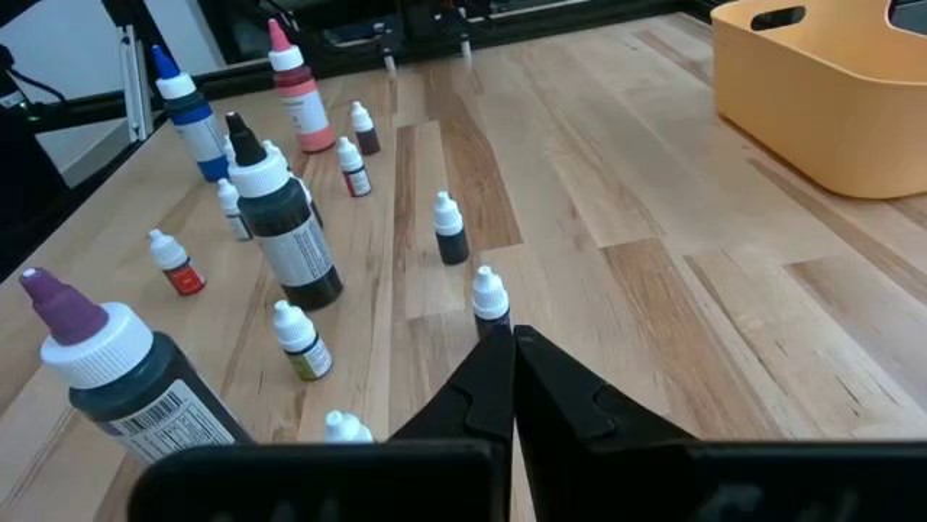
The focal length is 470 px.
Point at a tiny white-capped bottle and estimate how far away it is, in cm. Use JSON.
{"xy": [300, 341], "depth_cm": 22.9}
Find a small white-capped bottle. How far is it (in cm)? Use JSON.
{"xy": [490, 296], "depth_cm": 22.3}
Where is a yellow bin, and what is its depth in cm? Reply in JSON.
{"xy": [821, 77], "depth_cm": 26.8}
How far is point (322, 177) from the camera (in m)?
0.426
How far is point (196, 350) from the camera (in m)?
0.279
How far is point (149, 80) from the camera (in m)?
0.619
